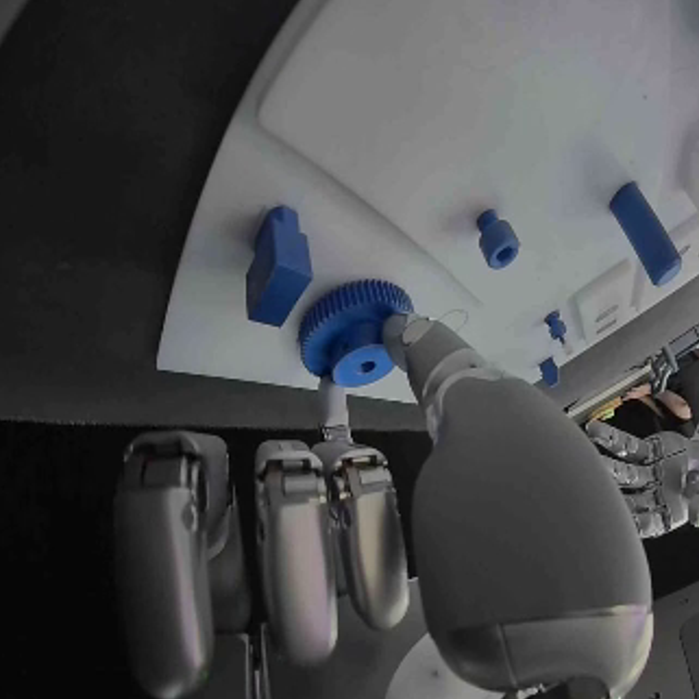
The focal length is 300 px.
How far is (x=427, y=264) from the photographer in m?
0.13

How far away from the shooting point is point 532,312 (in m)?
0.18

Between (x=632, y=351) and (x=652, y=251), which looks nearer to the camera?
(x=652, y=251)

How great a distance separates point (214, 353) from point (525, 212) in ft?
0.47

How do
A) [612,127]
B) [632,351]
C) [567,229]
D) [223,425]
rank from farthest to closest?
[632,351], [223,425], [567,229], [612,127]

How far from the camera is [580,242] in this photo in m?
0.11

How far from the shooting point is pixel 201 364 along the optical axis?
0.14m

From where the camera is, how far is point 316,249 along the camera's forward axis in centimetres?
11.0

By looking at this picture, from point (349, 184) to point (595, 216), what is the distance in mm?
112

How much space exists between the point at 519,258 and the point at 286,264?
3.92 inches

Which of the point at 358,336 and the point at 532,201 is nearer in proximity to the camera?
the point at 532,201

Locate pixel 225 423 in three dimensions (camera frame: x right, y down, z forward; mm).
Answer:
(-90, 39, 201)

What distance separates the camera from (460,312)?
16.5cm

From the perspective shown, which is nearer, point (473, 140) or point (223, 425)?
point (473, 140)

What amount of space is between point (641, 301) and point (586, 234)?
7.59 inches

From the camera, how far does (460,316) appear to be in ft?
0.55

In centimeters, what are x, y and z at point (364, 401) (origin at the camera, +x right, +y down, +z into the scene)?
(1.2, 3.4, 23.8)

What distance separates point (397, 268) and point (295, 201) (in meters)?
0.05

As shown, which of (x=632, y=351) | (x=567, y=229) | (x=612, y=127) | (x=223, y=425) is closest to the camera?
(x=612, y=127)

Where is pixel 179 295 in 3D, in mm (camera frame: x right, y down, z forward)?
(-67, -19, 108)

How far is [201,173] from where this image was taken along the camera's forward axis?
8.3 centimetres

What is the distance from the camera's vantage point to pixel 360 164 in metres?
0.07

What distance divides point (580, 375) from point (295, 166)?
50.9 cm
